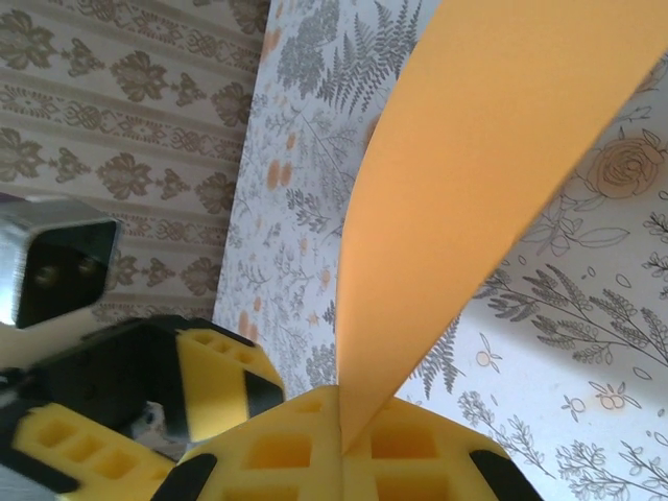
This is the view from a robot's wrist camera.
Please estimate how far the point at (86, 194) lies from the point at (89, 289). Give it in inches. Number only. Answer: 19.1
Please estimate how far the point at (376, 309) lies from the point at (481, 295). Give it in inches. Number only. Answer: 6.9
Please estimate how far the point at (201, 426) lies from the point at (108, 412). Give it in inches. Number only. Answer: 1.7
Can you tell if the point at (108, 412) is more than 4 inches away from the camera? Return a boolean. Answer: true
